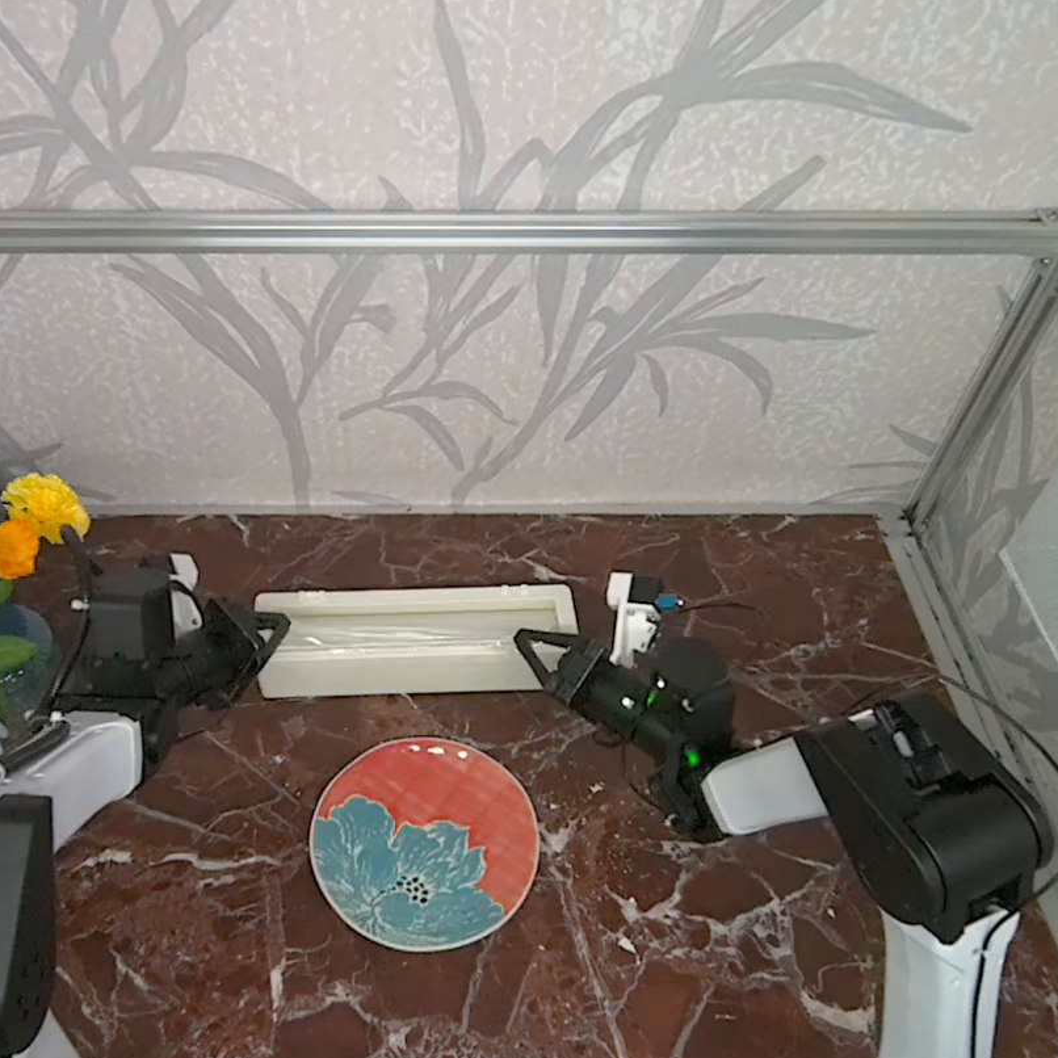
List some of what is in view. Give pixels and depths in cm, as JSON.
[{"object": "red plate with teal flower", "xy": [420, 846], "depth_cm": 93.4}, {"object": "blue glass vase", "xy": [13, 620], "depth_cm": 93.2}]
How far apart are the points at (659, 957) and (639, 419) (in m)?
0.62
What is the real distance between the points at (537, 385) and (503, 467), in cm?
12.9
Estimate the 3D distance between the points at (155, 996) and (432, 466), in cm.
68.3
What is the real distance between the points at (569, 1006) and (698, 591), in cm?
52.1
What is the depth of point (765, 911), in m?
0.91
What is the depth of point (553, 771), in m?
1.00
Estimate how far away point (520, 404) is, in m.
1.15
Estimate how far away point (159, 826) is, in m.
0.96
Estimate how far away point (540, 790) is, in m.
0.98
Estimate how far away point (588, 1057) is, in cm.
82.3
